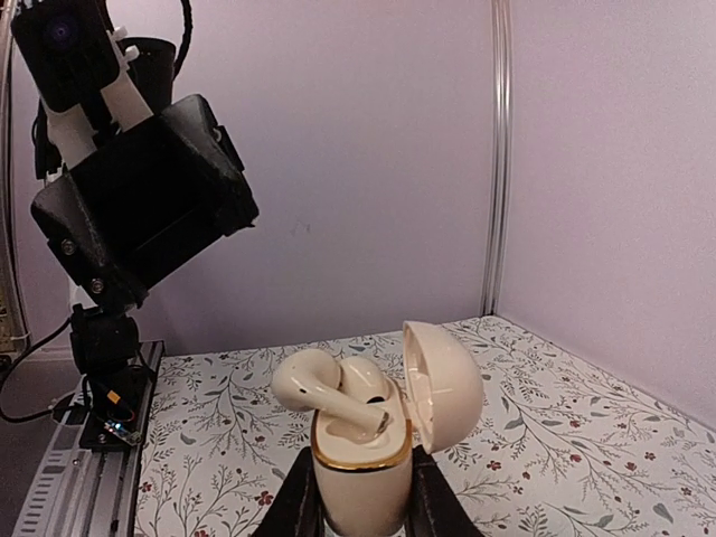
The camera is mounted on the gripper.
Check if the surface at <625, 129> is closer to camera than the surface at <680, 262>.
No.

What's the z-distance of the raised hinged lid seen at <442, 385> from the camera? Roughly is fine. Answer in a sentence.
The distance between the camera and the raised hinged lid seen at <442, 385> comes out to 7 centimeters.

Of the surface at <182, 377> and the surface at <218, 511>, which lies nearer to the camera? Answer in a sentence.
Measured from the camera, the closer of the surface at <182, 377> and the surface at <218, 511> is the surface at <218, 511>.

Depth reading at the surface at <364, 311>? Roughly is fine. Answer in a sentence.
From where the picture was taken, the surface at <364, 311> is about 79 centimeters away.

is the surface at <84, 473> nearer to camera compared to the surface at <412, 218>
Yes.

